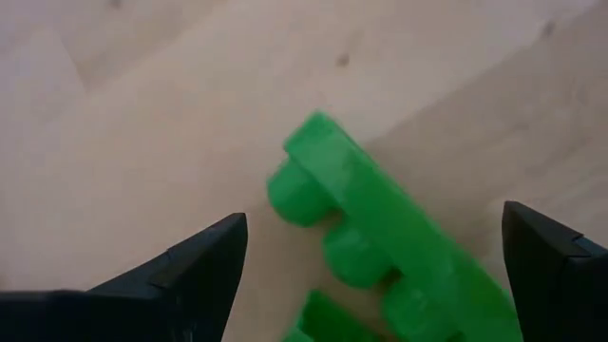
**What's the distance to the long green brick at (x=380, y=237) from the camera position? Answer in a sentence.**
Measured from the camera, the long green brick at (x=380, y=237) is 8.9 cm away.

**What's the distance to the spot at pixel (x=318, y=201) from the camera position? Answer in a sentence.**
Measured from the camera, the spot at pixel (x=318, y=201) is 10.8 cm away.

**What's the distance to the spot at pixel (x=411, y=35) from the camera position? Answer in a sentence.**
Measured from the camera, the spot at pixel (x=411, y=35) is 12.3 cm away.

